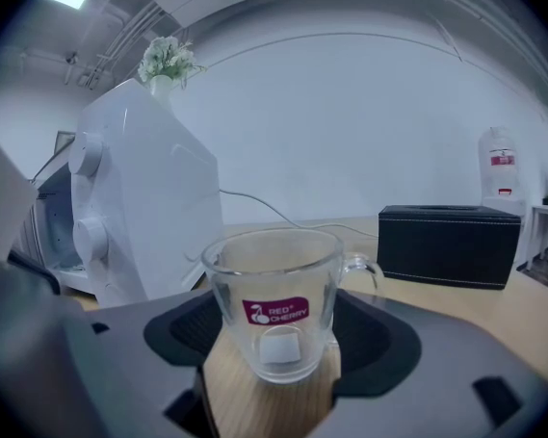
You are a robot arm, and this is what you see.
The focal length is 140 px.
Input: Which has the lower depth value, the spot at [316, 145] or the spot at [169, 249]?
Output: That would be the spot at [169, 249].
Input: How far is the spot at [272, 164] located from the spot at [240, 136]?
Output: Just about 27.6cm.
Input: From the spot at [169, 249], how far is the spot at [333, 192]?
Output: My estimate is 78.3cm.
Input: What's the range from the camera to the spot at [275, 181]?
Output: Its depth is about 79.7cm.
Input: depth of the spot at [213, 105]
Output: It's roughly 79.7cm from the lens.
Input: What's the range from the camera to the spot at [272, 164]?
Output: The depth is 78.8cm.
Input: distance from camera to the spot at [240, 136]?
Output: I'd say 80.3cm.
Input: Depth estimate for the spot at [333, 192], please.
Output: Roughly 75.8cm.
